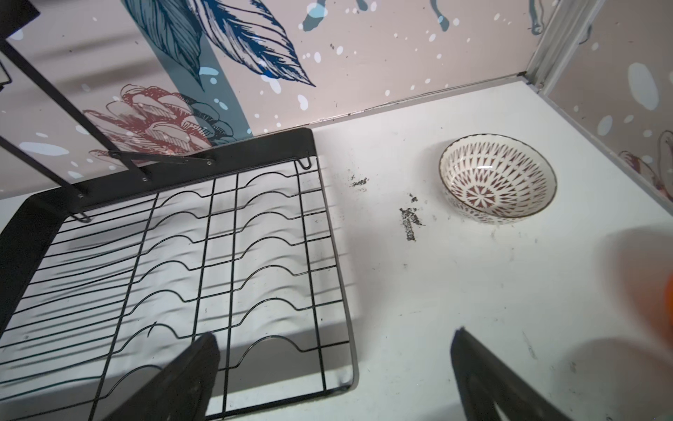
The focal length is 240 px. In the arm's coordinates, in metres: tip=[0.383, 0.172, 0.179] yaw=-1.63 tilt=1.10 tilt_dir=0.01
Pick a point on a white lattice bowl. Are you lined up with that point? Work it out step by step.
White lattice bowl: pixel (498, 179)
Going straight down, the gripper lands at: (354, 371)
Offset right in the image ≈ 0.195 m
Offset up in the image ≈ 0.188 m
Image right, in the arm's axes = (cos(yaw), sin(yaw)) = (cos(-1.63), sin(-1.63)) = (-0.059, -0.998)
Image up, in the arm's axes = (-sin(yaw), cos(yaw)) = (0.998, -0.059)
Move = offset right * image right + offset up * image up = 0.195 * (-0.059, -0.998) + 0.188 * (0.998, -0.059) = (0.176, -0.206) m
Goal = tip + move = (0.383, 0.172) + (0.176, -0.206) = (0.559, -0.034) m
Length of the move = sqrt(0.176^2 + (-0.206)^2) = 0.271 m
Lined up (within 0.02 m)? 0.271 >= 0.02, so no
